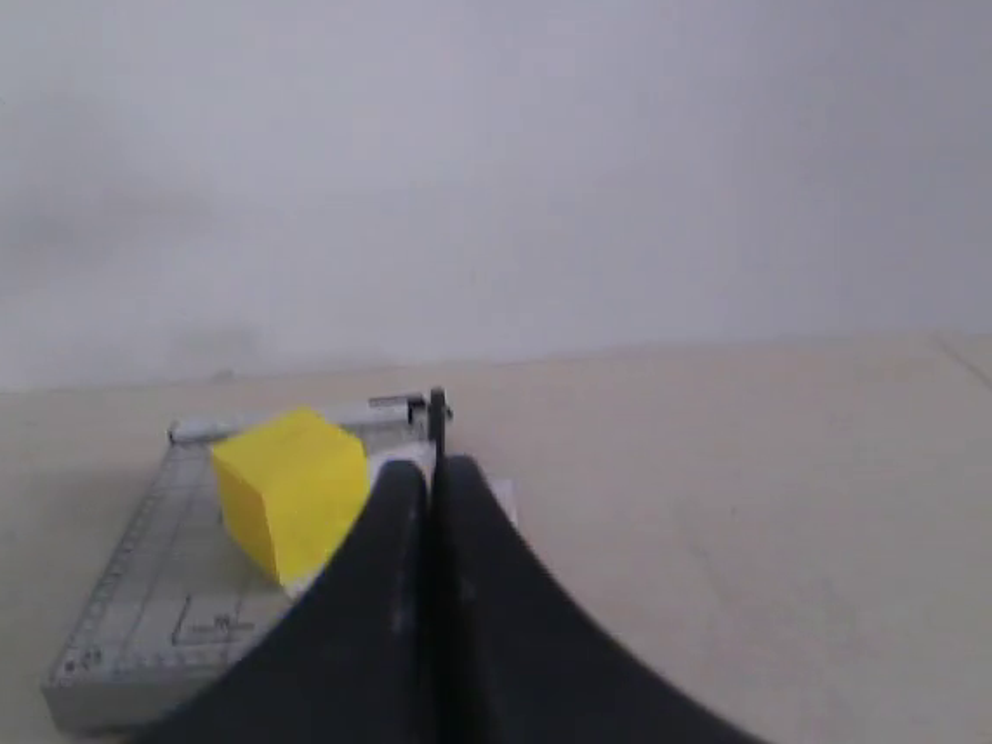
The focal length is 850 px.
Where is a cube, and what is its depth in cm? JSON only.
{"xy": [294, 478], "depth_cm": 43.0}
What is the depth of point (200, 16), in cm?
62.0
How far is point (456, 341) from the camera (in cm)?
73.0
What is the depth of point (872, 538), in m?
0.489
